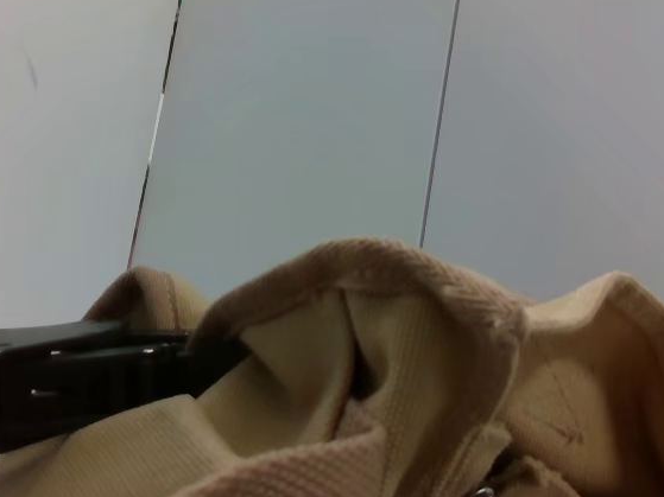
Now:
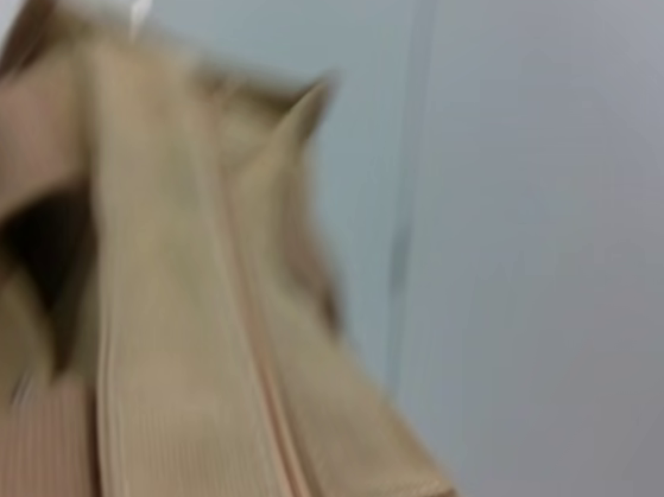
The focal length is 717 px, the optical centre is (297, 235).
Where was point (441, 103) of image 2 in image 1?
[456, 229]
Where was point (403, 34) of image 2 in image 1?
[425, 169]
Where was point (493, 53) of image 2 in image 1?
[506, 195]
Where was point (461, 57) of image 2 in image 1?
[477, 194]
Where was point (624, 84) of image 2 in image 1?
[618, 234]
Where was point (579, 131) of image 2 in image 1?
[578, 266]
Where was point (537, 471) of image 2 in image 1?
out of view
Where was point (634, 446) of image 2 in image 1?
out of view
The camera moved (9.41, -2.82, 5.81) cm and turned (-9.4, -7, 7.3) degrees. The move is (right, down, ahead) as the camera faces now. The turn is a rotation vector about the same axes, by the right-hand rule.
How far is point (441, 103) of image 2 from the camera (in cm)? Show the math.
In image 1: (456, 229)
Lens distortion: small
With the camera's turn undone = (456, 229) rotated by (9.4, 7, -7.3) degrees = (545, 81)
Parallax in x = 545 - 441 = 104 px
Pixels from centre = 545 - 297 = 248 px
Depth = (focal length × move right - pixels from centre × move ahead) / parallax = (717 × 9.41 - 248 × 5.81) / 104 = (6746.97 - 1440.88) / 104 = 5306.09 / 104 = 51.0 cm
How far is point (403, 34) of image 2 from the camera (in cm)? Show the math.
In image 1: (425, 169)
Lens distortion: small
With the camera's turn undone = (425, 169) rotated by (9.4, 7, -7.3) degrees = (506, 21)
Parallax in x = 506 - 403 = 103 px
Pixels from centre = 506 - 297 = 209 px
Depth = (focal length × move right - pixels from centre × move ahead) / parallax = (717 × 9.41 - 209 × 5.81) / 103 = (6746.97 - 1214.29) / 103 = 5532.68 / 103 = 53.7 cm
